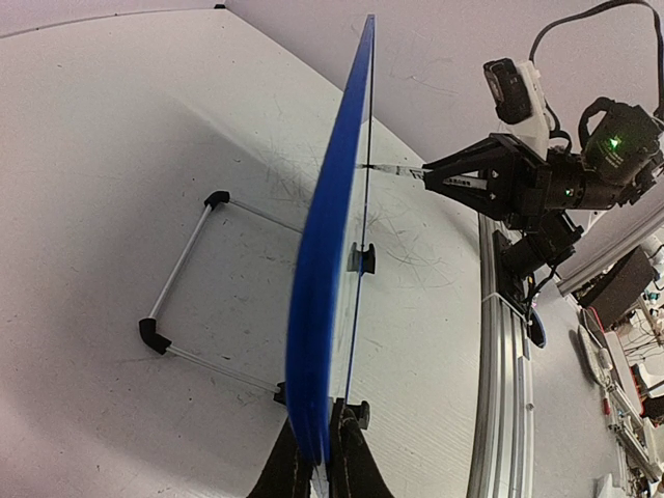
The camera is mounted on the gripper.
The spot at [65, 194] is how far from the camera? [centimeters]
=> About 22.1 centimeters.
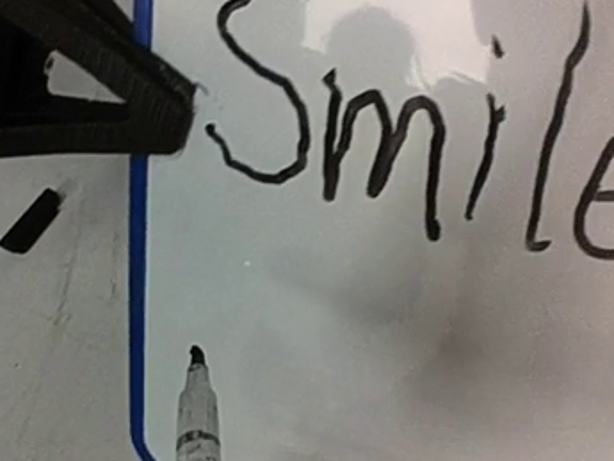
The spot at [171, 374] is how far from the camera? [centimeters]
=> About 19.8 centimeters.
